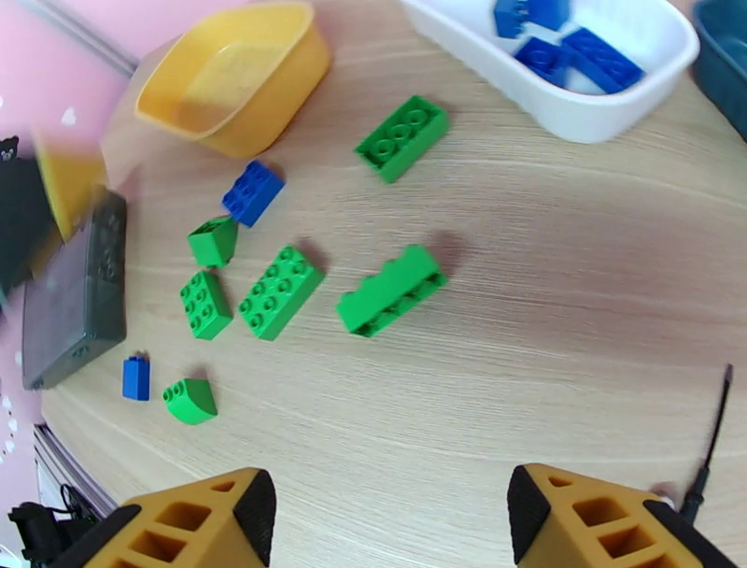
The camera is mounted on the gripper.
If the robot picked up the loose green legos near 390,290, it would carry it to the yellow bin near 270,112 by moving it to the left in the frame.
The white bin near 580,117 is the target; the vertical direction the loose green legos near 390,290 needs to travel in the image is up.
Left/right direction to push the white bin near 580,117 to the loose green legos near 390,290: left.
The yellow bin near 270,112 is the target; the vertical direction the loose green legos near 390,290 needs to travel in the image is up.
